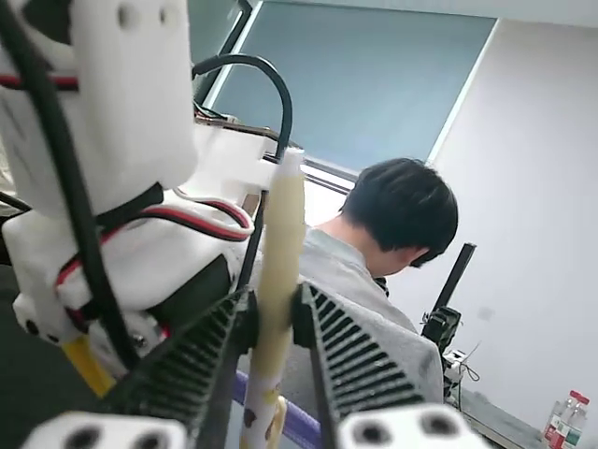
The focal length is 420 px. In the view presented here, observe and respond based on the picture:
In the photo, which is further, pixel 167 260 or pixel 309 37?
pixel 309 37

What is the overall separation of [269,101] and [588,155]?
4.558ft

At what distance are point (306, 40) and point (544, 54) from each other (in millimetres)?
1103

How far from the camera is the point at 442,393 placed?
45.5 centimetres

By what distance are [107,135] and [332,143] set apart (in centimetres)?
187.1

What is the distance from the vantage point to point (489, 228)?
1.49 meters

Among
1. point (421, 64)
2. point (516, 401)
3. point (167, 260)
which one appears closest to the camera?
point (167, 260)

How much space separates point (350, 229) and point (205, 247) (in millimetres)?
513

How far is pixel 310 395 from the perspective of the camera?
0.46 m

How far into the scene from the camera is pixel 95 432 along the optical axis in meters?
0.07

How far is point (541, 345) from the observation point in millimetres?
1320

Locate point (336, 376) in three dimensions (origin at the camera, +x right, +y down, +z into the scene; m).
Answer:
(0.009, 0.033, 0.090)

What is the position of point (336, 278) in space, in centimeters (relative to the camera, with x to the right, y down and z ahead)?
(5.7, 7.7, 56.0)

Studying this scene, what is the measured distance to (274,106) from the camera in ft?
6.99

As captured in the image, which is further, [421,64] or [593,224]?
[421,64]

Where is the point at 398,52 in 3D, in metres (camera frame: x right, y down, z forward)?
(0.471, -0.750, 1.908)

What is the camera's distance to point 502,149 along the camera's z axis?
5.101ft

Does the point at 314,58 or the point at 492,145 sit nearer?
the point at 492,145

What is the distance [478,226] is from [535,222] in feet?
0.58

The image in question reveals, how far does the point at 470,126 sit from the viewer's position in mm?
1643

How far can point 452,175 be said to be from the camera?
5.314ft

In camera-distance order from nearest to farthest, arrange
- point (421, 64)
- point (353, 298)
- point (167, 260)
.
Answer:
point (167, 260) < point (353, 298) < point (421, 64)

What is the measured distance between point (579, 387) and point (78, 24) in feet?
5.07
